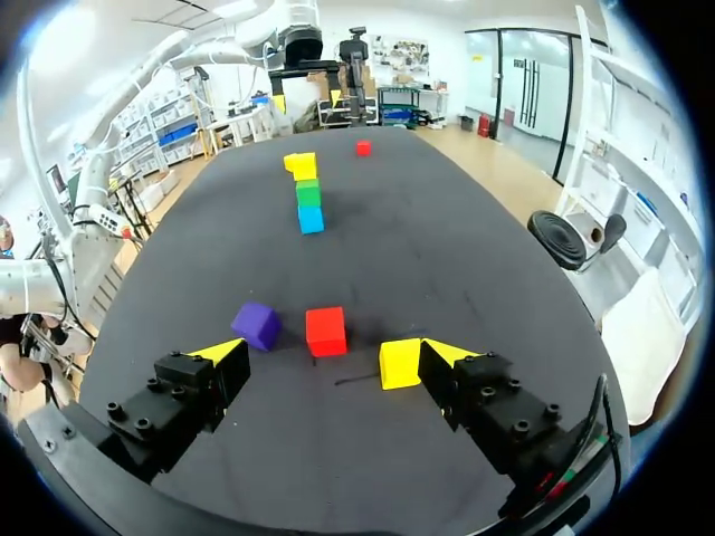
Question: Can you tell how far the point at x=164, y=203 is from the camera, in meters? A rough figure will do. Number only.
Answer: 2.35

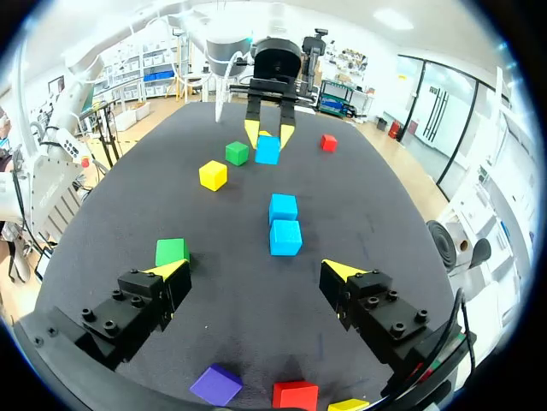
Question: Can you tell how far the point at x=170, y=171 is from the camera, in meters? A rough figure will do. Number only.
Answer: 0.29

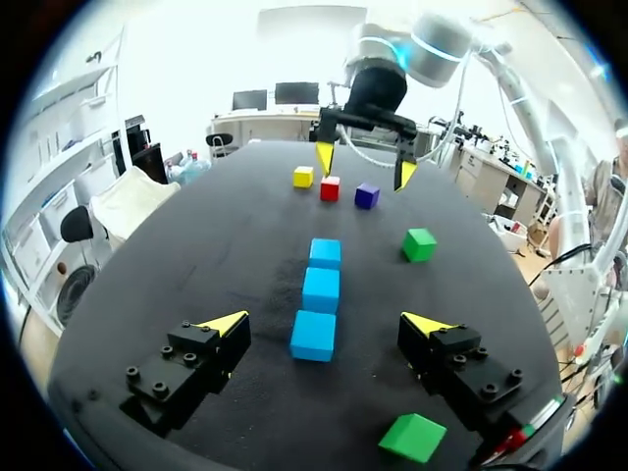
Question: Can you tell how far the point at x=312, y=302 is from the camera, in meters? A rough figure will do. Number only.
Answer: 0.17

